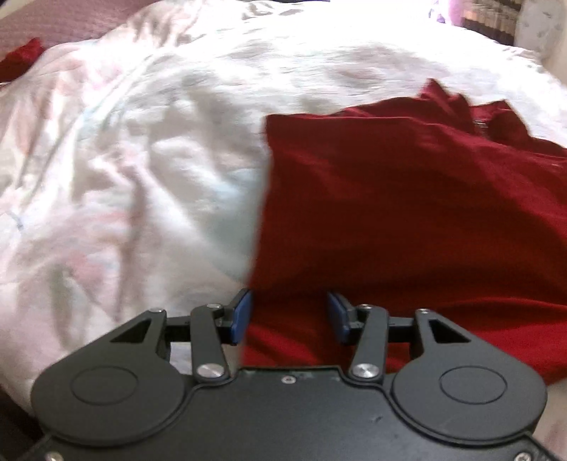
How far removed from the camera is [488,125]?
266mm

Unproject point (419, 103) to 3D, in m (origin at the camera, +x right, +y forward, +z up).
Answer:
(0.160, 0.276, 0.156)

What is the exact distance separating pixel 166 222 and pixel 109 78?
56.0 centimetres

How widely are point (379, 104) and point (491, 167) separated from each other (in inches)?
5.96

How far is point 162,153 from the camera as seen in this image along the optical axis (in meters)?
0.29

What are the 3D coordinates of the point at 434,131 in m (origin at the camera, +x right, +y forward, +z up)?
(0.140, 0.219, 0.094)

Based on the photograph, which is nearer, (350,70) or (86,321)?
(86,321)

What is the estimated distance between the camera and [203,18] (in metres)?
0.76

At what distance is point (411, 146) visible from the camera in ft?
0.68

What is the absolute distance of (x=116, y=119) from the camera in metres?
0.37

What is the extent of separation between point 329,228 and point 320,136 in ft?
0.30

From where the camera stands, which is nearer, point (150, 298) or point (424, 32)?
point (150, 298)

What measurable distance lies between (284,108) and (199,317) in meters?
0.30

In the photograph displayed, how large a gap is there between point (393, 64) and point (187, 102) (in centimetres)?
38.8

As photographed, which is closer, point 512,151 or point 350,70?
point 512,151

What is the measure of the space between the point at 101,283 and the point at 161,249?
57 millimetres

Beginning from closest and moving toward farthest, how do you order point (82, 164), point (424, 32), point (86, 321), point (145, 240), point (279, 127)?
point (86, 321), point (145, 240), point (279, 127), point (82, 164), point (424, 32)

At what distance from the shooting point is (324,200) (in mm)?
186

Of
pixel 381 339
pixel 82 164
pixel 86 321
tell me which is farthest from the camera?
pixel 82 164

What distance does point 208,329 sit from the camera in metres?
0.08

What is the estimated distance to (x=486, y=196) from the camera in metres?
0.18

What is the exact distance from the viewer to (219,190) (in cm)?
23.8

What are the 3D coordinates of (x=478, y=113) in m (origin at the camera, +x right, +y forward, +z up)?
(0.269, 0.282, 0.166)
